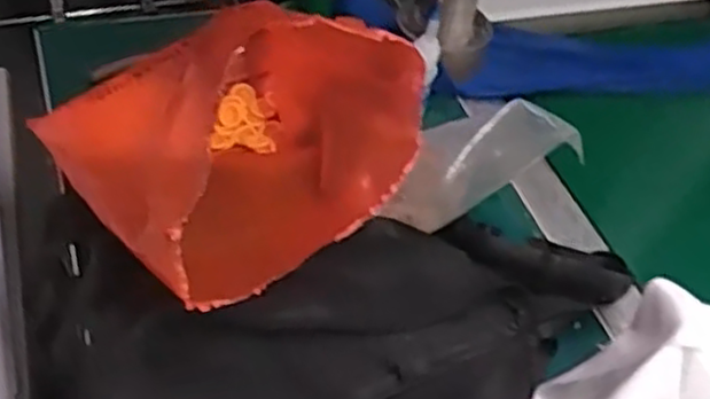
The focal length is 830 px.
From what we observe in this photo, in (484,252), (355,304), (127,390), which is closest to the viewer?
(127,390)

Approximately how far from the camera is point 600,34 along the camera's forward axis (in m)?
0.885

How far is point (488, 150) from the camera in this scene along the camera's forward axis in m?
0.547

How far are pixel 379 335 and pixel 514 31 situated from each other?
430 millimetres

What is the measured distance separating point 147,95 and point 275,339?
0.196 m

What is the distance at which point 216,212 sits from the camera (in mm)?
558

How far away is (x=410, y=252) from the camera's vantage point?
56.8 centimetres

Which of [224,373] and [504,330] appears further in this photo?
[504,330]

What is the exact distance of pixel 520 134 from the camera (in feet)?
1.769

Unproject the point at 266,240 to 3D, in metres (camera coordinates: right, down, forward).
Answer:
(-0.057, 0.026, 0.532)

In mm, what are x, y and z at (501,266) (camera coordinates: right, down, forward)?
(100, 46, 572)

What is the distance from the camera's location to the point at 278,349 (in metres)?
0.505

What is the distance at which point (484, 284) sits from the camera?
56.3 centimetres

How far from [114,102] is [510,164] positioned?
0.937ft

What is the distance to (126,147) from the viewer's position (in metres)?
0.573

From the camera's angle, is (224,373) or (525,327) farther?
(525,327)

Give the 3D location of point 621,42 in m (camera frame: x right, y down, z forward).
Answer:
(0.279, -0.164, 0.891)

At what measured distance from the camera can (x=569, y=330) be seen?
0.584 meters

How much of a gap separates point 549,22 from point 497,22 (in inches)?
3.15

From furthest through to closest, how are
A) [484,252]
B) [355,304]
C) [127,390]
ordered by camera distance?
[484,252] → [355,304] → [127,390]

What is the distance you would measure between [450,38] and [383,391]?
36.0 centimetres

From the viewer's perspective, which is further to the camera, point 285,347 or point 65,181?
point 65,181

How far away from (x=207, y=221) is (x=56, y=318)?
0.130 meters
